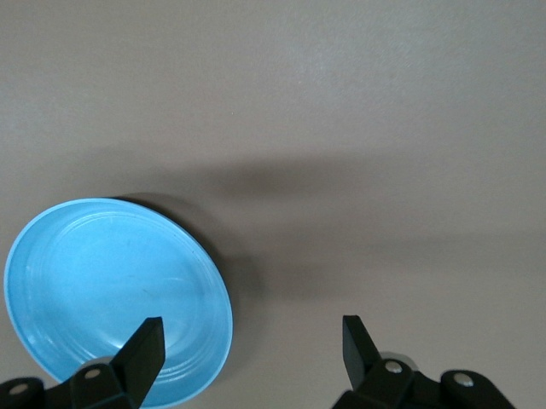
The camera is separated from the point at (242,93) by 239 millimetres.
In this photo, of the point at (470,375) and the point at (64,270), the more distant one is the point at (64,270).
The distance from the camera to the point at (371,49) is 223 millimetres.
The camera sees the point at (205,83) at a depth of 240 millimetres.
